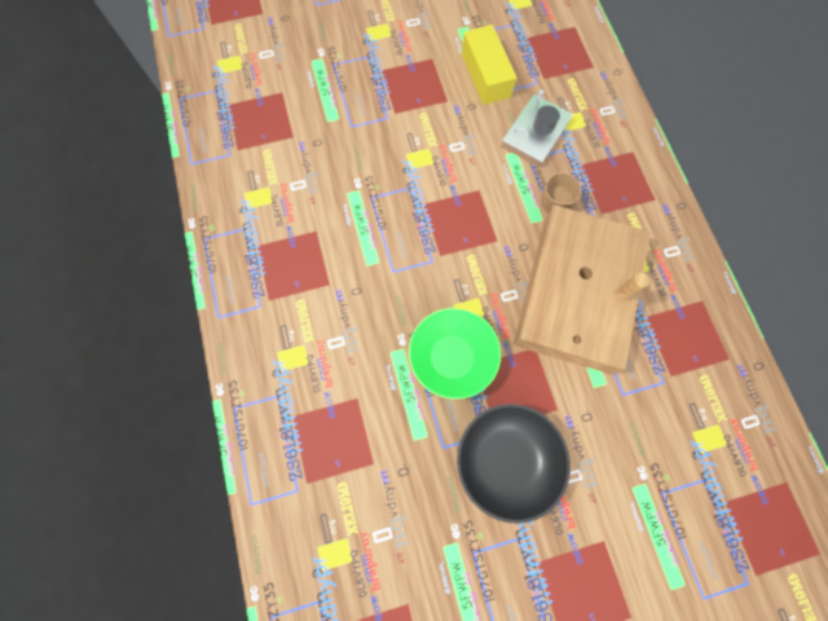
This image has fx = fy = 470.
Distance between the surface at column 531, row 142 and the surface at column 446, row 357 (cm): 27.6
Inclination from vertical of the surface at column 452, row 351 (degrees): 90
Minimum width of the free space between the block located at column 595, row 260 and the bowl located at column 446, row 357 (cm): 2.1
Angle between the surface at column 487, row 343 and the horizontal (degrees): 51
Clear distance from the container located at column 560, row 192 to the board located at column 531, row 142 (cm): 2.8
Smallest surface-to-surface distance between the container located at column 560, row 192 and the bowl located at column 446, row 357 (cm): 15.8
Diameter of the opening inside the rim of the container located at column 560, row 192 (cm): 3.8
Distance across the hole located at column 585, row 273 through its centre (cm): 1.4
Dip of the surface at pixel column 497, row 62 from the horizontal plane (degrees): 0
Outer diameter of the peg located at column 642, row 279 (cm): 1.4
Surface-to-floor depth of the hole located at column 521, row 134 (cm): 0.5
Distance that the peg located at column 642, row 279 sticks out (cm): 4.6
